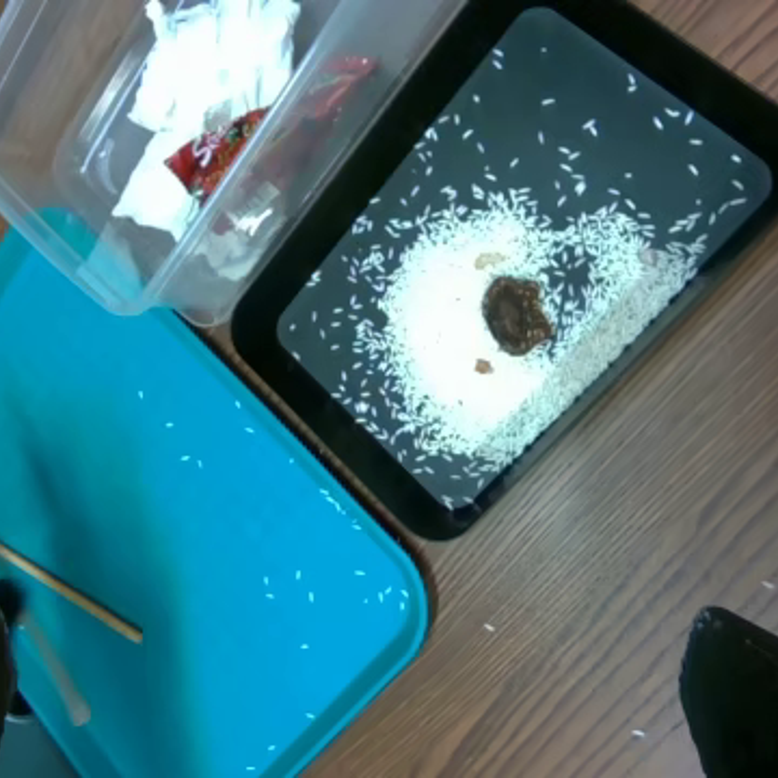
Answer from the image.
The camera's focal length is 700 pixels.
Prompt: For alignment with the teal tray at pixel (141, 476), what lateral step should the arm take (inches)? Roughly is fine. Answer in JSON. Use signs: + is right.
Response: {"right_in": -6}

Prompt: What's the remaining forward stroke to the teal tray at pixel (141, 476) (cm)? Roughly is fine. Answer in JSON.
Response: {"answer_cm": 35}

